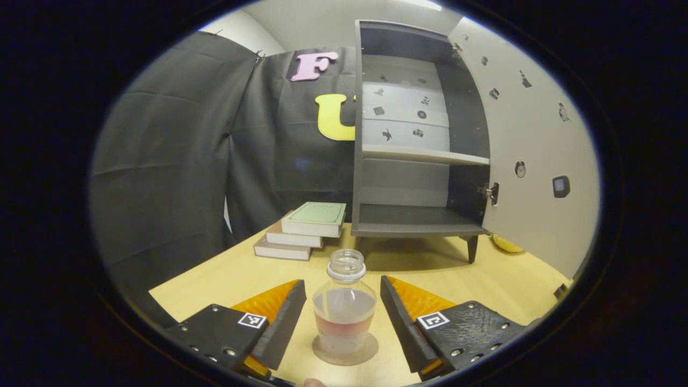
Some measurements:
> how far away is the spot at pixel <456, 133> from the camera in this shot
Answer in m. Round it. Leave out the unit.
0.52
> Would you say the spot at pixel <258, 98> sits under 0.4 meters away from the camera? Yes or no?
no
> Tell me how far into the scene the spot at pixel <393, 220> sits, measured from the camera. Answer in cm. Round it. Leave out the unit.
46
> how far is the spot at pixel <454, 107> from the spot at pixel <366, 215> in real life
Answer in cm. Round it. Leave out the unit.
60
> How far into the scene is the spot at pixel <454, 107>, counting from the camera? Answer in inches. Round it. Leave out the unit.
19
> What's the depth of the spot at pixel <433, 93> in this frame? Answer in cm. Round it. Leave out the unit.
56
